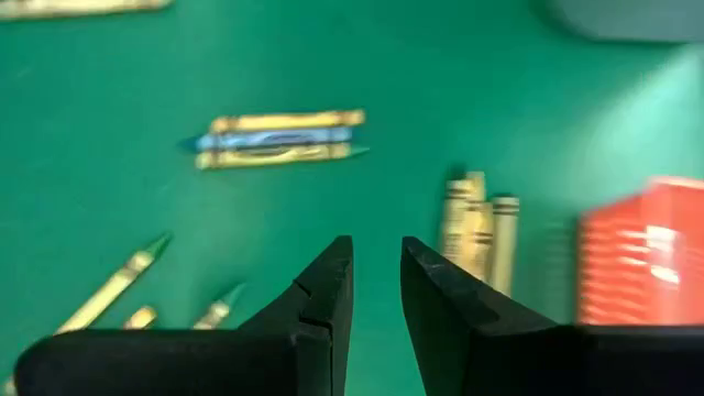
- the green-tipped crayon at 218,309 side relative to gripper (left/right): left
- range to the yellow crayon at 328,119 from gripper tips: 112mm
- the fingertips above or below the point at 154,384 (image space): above
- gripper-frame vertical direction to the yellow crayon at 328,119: up
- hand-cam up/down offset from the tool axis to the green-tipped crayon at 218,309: 61mm down
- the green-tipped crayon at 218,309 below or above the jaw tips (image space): below
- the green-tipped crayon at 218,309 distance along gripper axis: 52mm
